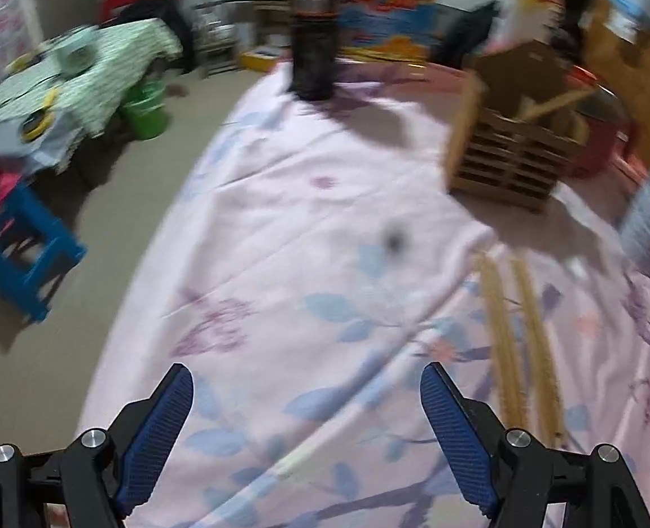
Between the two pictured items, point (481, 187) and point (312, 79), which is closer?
point (481, 187)

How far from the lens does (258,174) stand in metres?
0.381

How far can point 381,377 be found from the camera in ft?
0.876

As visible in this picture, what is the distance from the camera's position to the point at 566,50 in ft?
2.365

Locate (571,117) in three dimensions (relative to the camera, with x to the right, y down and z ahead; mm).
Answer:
(292, -175, 306)

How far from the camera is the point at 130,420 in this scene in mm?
75

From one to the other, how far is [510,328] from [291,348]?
0.689ft

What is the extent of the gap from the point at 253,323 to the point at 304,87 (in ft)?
1.220

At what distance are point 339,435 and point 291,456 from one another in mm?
39

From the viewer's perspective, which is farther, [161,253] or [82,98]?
[82,98]

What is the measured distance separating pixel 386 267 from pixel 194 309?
18.0 centimetres

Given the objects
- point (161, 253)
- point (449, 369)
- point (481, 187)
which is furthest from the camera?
point (481, 187)

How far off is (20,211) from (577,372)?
1.444 m

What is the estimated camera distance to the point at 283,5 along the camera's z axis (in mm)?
1885

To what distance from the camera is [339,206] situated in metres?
0.367

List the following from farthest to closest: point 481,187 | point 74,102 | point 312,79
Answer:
point 74,102 > point 312,79 > point 481,187

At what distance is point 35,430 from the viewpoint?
0.775 meters

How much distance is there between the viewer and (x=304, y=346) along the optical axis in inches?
10.92

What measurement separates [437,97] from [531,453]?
0.569m

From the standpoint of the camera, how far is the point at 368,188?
386 mm

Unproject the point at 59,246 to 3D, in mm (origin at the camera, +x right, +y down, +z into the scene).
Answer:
(-1014, -79, 1047)

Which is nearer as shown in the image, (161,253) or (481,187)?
(161,253)

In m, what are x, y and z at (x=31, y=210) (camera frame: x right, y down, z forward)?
(-1.017, -0.200, 0.878)
